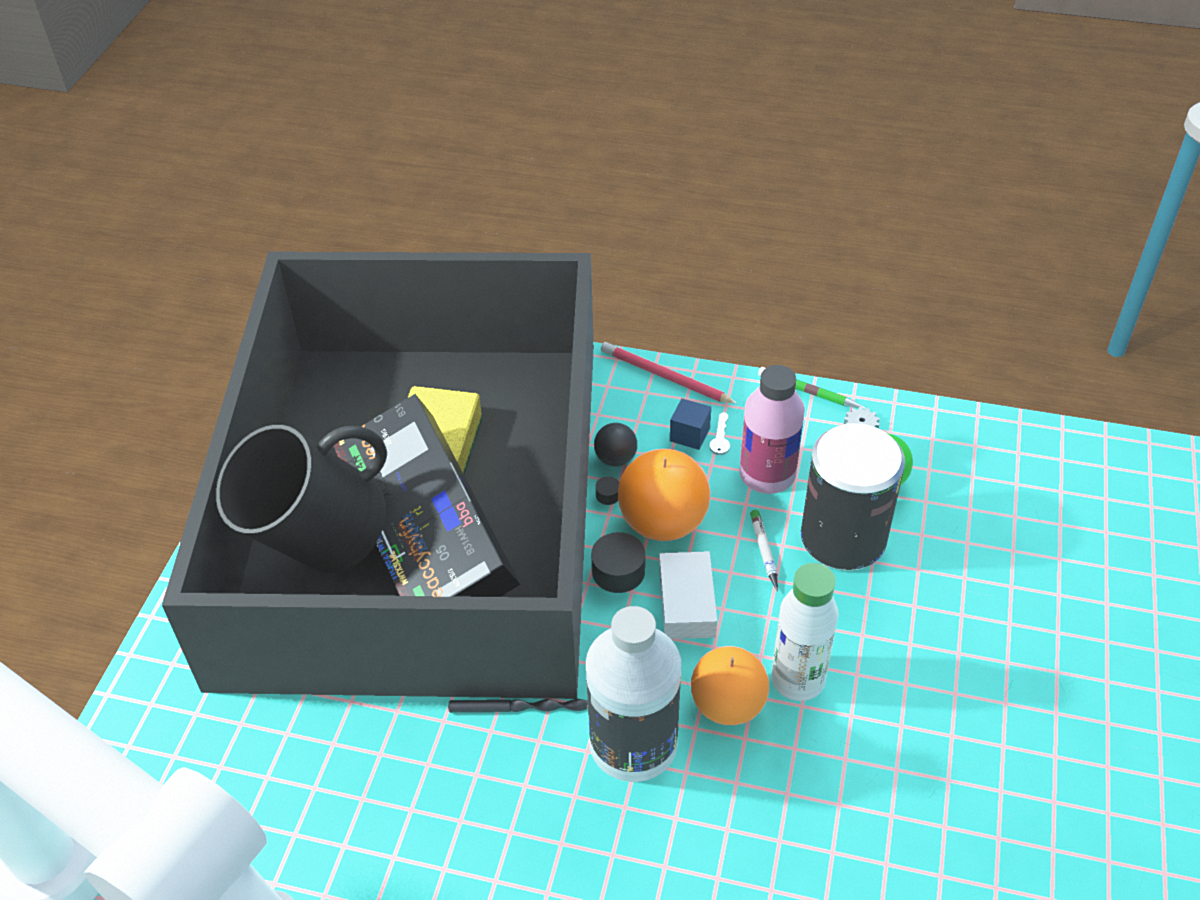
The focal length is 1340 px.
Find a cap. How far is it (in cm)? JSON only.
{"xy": [618, 562], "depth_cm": 111.3}
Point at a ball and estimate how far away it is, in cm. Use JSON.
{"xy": [615, 444], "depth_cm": 118.8}
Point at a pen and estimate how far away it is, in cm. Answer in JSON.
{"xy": [823, 393], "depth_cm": 126.3}
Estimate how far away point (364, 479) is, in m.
1.082
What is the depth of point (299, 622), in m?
0.987
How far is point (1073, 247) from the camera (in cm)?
241.8
